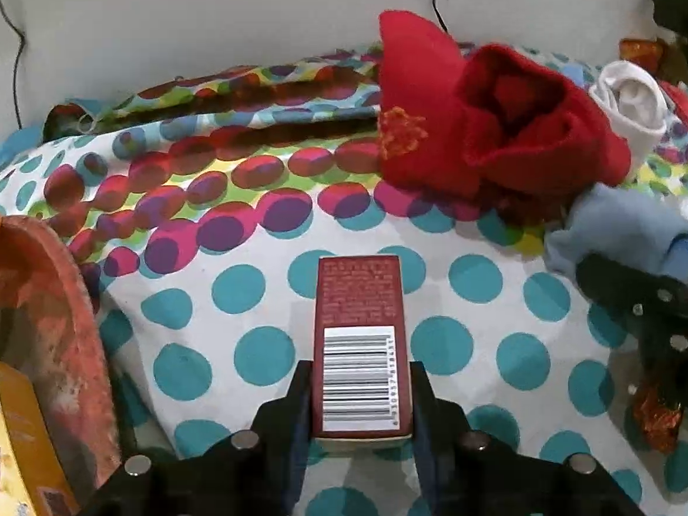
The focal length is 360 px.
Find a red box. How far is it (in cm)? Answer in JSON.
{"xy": [359, 339], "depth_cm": 10.5}
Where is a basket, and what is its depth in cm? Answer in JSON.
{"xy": [83, 315], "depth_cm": 9.9}
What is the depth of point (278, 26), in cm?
23.4
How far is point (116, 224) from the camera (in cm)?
16.8
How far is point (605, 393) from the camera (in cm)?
11.8
